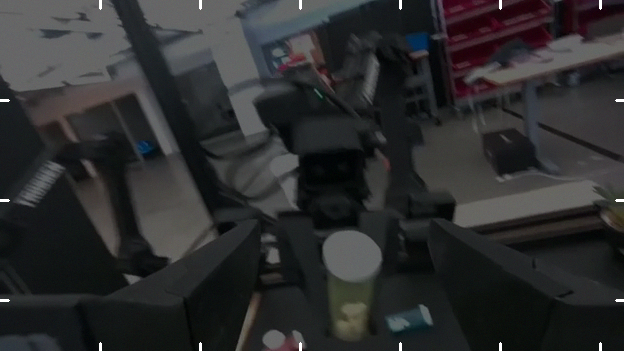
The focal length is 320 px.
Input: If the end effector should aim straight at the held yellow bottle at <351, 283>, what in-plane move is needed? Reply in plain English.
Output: Getting the TCP in line with the held yellow bottle at <351, 283> takes 0.008 m to the right and 0.045 m down.
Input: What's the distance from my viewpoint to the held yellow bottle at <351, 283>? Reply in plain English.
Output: The camera sees the held yellow bottle at <351, 283> at a depth of 0.152 m.
